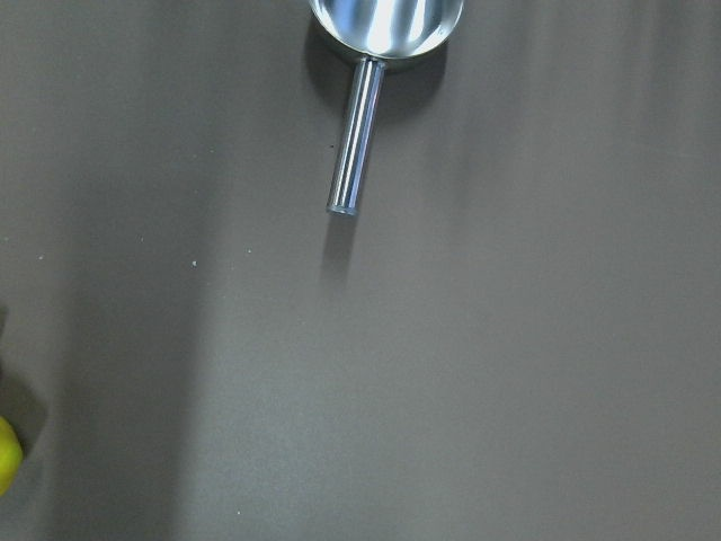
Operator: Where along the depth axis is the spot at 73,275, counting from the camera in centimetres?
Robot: It's 34.2 cm away.
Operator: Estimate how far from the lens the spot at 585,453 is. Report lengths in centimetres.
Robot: That's 38.4 cm.
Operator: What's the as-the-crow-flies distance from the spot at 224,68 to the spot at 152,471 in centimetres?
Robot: It comes to 27.6 cm.
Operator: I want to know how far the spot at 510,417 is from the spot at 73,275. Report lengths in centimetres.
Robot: Somewhere around 31.7 cm.
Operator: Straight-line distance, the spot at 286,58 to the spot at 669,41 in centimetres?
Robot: Around 27.6 cm.
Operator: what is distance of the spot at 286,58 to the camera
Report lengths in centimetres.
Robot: Roughly 34.9 cm from the viewpoint.
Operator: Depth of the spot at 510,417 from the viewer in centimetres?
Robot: Roughly 37.7 cm from the viewpoint.
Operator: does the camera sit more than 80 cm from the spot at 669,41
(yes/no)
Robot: no
